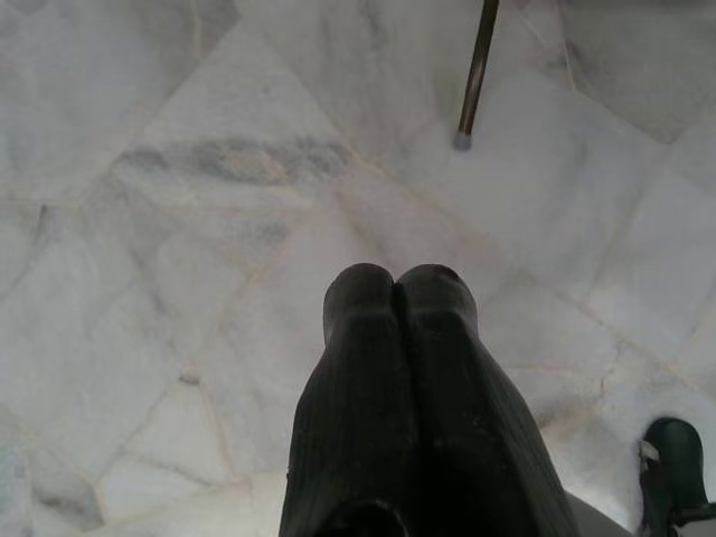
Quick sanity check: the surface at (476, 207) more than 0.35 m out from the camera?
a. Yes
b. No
a

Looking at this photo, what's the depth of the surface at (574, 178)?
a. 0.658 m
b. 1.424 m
a

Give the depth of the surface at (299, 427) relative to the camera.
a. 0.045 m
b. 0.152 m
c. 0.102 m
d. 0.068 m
d

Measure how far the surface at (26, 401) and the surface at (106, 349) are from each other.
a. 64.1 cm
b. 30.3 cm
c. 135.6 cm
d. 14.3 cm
d

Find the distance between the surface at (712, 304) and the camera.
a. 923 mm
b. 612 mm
b

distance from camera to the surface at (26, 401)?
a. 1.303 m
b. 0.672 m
b

